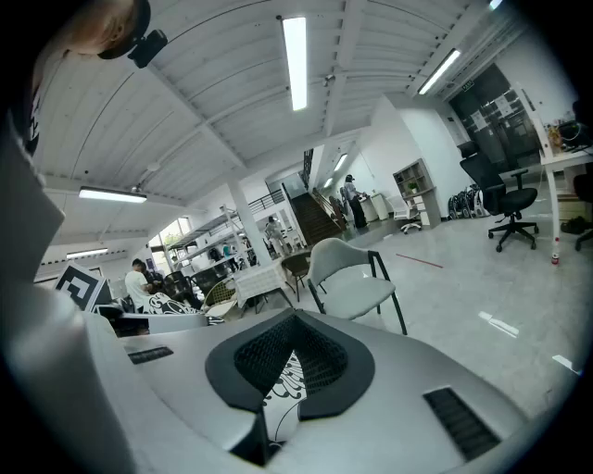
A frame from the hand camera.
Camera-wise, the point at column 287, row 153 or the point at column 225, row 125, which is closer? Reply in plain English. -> The point at column 225, row 125 is closer.
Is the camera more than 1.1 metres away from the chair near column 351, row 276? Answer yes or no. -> Yes
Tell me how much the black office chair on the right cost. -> Can't tell from the photo.
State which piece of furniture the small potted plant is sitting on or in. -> The small plant is on the shelving unit by the white wall.
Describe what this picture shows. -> A fisheye view of a bright, high-ceilinged workspace with chairs, tables, shelves, a staircase and a few people, with part of a grey and black gripper in the foreground.
